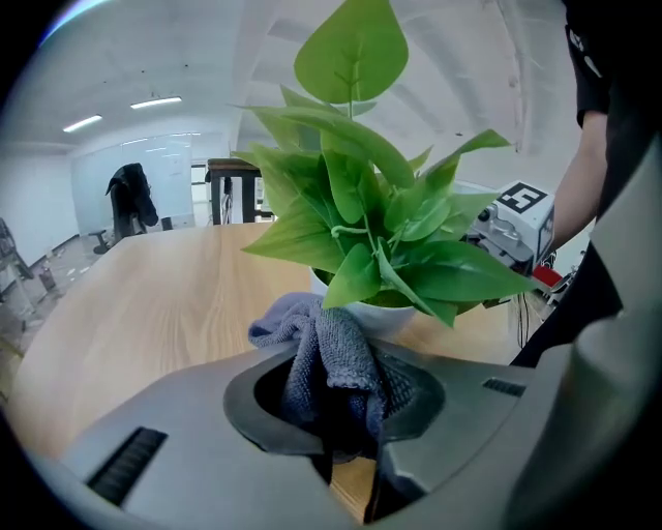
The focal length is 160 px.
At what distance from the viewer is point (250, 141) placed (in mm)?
4031

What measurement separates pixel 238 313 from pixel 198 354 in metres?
0.073

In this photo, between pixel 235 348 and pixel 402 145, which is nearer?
pixel 235 348

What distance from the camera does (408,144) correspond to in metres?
4.069

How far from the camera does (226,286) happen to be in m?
0.227

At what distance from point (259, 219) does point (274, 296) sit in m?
0.643

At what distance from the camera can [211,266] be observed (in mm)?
269

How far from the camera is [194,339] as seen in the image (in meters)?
0.134

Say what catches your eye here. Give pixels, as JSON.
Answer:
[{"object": "bunched grey-blue cloth", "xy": [329, 352]}]

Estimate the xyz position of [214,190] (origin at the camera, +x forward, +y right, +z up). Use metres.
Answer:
(0.554, -0.500, 0.321)

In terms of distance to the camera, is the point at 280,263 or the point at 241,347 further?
the point at 280,263

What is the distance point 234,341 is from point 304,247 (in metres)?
0.134

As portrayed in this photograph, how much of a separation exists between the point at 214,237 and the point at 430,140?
597.4cm

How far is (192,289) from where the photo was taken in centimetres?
20.2

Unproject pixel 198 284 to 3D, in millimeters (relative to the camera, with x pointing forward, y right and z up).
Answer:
(216, -220, -33)

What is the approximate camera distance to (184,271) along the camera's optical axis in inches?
9.32

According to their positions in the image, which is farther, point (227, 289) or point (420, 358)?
point (227, 289)

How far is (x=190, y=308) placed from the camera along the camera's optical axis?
6.64 inches
